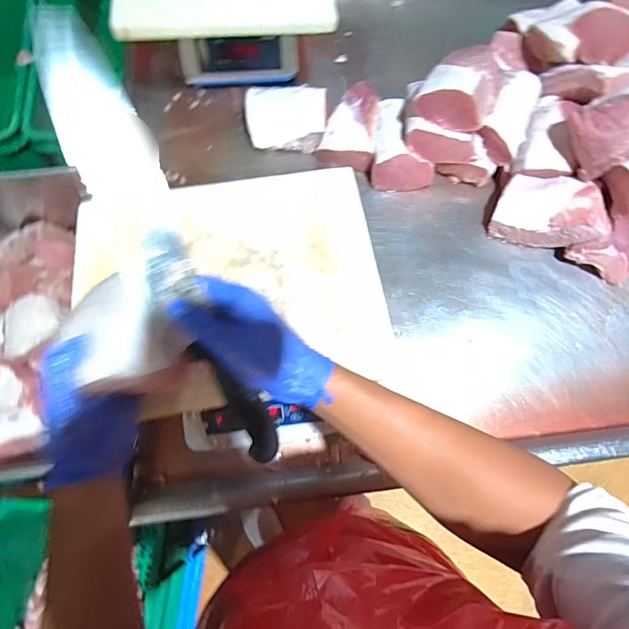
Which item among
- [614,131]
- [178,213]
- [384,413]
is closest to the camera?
[384,413]

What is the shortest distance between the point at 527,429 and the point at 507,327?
166 millimetres

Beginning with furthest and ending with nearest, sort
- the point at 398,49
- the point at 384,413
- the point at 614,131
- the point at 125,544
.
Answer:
the point at 398,49 > the point at 614,131 > the point at 125,544 > the point at 384,413

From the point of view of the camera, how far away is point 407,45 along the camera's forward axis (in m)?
1.076

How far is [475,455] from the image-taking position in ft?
1.003

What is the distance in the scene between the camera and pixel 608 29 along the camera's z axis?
68.8 centimetres

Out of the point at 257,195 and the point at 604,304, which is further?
the point at 604,304

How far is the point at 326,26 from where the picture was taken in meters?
0.710

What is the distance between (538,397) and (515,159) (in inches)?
16.76

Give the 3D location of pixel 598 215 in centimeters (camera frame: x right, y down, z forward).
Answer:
(48.2, -16.8, 68.5)

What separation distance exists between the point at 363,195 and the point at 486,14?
2.290ft

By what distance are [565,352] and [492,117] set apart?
0.425m

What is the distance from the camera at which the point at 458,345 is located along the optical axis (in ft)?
2.199

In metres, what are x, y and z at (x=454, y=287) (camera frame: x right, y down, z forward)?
(0.246, -0.047, 0.712)

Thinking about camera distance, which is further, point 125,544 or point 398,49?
point 398,49

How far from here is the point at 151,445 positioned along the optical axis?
23.13 inches

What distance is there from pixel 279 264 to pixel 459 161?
44.7 cm

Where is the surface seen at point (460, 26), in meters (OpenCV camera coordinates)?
(0.383, -0.757, 1.062)

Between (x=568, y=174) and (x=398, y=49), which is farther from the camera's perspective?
(x=398, y=49)

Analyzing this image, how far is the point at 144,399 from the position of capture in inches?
16.77

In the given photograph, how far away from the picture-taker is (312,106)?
2.572 ft

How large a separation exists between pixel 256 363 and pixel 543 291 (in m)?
0.610

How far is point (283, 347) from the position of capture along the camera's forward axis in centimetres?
30.4
